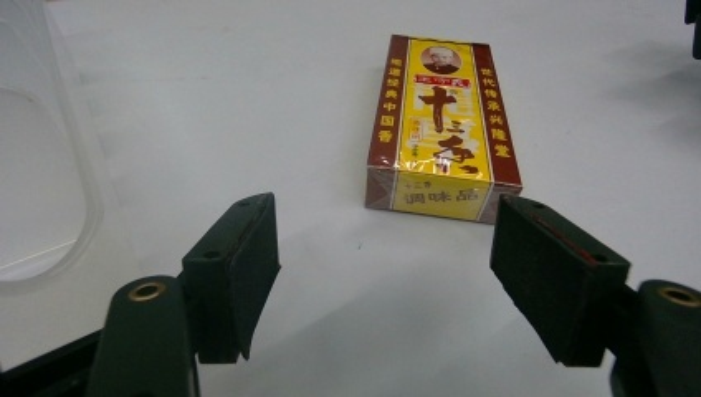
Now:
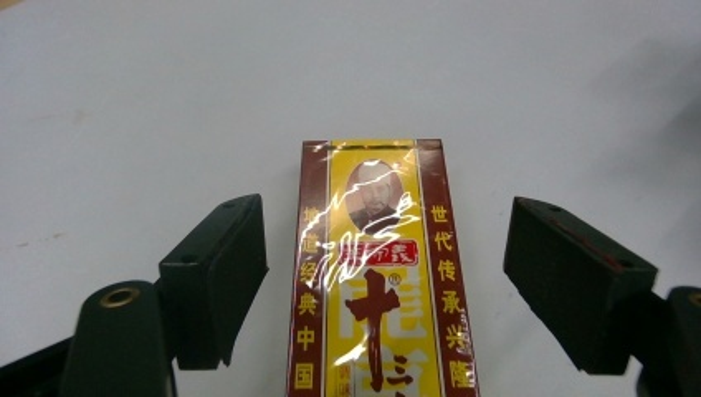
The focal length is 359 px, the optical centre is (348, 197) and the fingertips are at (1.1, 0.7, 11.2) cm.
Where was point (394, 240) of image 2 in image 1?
[454, 77]
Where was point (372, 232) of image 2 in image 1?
[438, 72]
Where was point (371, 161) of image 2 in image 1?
[439, 46]
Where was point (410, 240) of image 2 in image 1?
[465, 79]
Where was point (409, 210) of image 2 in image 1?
[465, 67]
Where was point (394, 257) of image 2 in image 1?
[453, 83]
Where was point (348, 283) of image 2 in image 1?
[420, 89]
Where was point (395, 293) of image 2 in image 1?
[454, 97]
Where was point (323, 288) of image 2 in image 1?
[402, 89]
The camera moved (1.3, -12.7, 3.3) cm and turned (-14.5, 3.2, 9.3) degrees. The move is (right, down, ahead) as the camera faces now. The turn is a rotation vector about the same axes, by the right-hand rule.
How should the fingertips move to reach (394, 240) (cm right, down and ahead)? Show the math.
Match in image 1: (454, 77)
Lens distortion: small
Without the rotation = (454, 77) rotated by (14.5, -3.2, -9.3) degrees = (414, -50)
Disparity in y = -50 - 240 = -290 px
Pixels from centre = -50 - 197 = -247 px
Depth = (focal length * move down - pixels from centre * move ahead) / disparity = (359 * (-12.7) - (-247) * 3.3) / (-290) = (-4559.3 - (-815.1)) / (-290) = -3744.2 / (-290) = 12.9 cm
Right of the camera = (x - centre x) * depth / focal length = (394 - 348) * 12.9 / 359 = 1.7 cm
Down from the camera = (y - centre y) * depth / focal length = (240 - 197) * 12.9 / 359 = 1.5 cm
Offset = (right, down, depth) - fingertips = (1.7, 1.5, 12.9) - (1.1, 0.7, 11.2) = (0.6, 0.8, 1.7) cm
Would closing now pinch that exact spot? maybe
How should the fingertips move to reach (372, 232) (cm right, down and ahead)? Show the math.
Match in image 1: (438, 72)
Lens distortion: small
Without the rotation = (438, 72) rotated by (14.5, -3.2, -9.3) degrees = (396, -54)
Disparity in y = -54 - 232 = -286 px
Pixels from centre = -54 - 197 = -251 px
Depth = (focal length * move down - pixels from centre * move ahead) / disparity = (359 * (-12.7) - (-251) * 3.3) / (-286) = (-4559.3 - (-828.3)) / (-286) = -3731 / (-286) = 13.0 cm
Right of the camera = (x - centre x) * depth / focal length = (372 - 348) * 13.0 / 359 = 0.9 cm
Down from the camera = (y - centre y) * depth / focal length = (232 - 197) * 13.0 / 359 = 1.3 cm
Offset = (right, down, depth) - fingertips = (0.9, 1.3, 13.0) - (1.1, 0.7, 11.2) = (-0.2, 0.6, 1.8) cm
Would closing now pinch that exact spot? maybe
